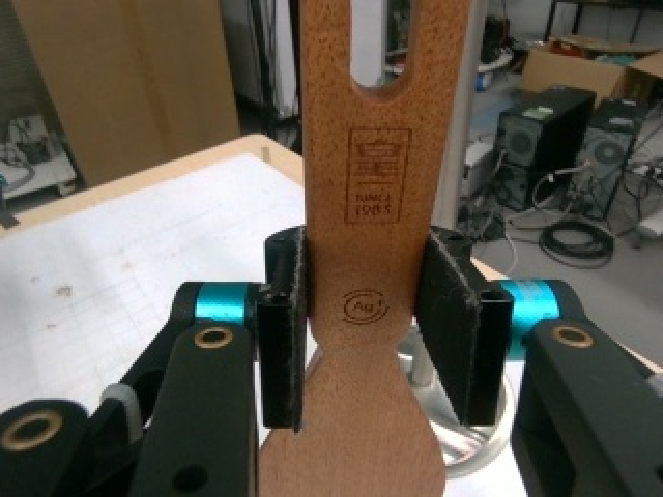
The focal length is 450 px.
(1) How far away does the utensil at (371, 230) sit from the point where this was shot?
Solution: Seen from the camera, the utensil at (371, 230) lies at a depth of 9.0 centimetres.
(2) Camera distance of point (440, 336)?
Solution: Seen from the camera, point (440, 336) lies at a depth of 8.7 centimetres.
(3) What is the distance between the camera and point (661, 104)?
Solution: The distance from the camera to point (661, 104) is 227.9 centimetres.
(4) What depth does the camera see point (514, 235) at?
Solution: In this image, the depth of point (514, 235) is roughly 160.3 centimetres.
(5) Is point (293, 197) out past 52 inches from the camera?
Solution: No.
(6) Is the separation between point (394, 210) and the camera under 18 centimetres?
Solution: Yes.
